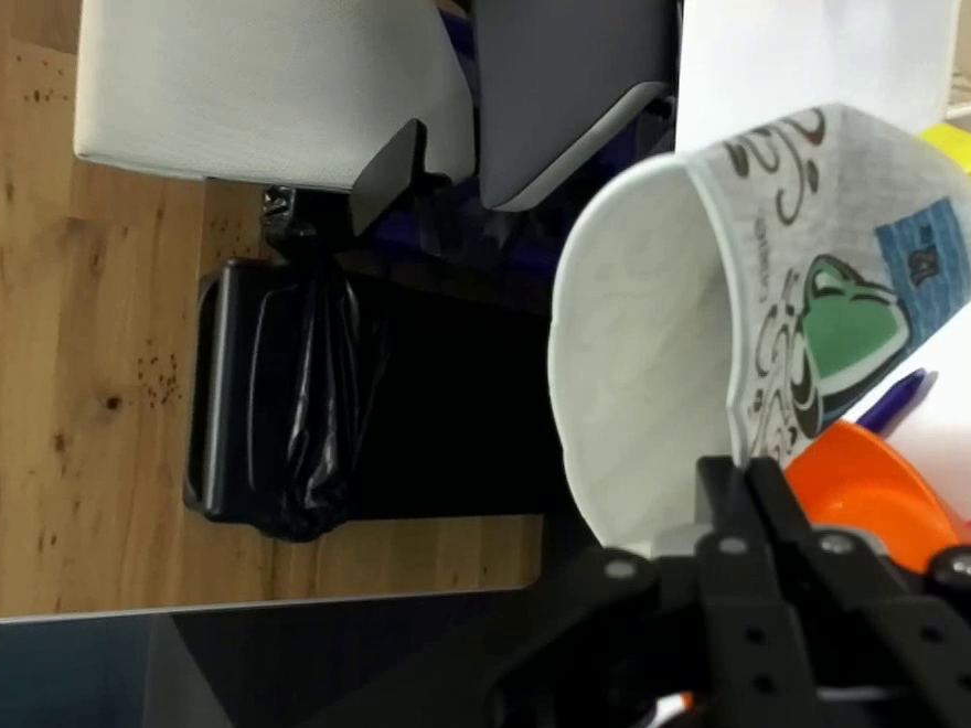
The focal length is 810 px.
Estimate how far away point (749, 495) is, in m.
0.150
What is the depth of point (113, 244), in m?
1.496
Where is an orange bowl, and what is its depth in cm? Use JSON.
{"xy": [859, 489], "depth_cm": 39.4}
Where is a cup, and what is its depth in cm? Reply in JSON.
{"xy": [780, 252], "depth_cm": 15.8}
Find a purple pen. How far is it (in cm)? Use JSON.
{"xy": [897, 398], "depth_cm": 36.8}
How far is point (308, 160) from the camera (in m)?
1.144
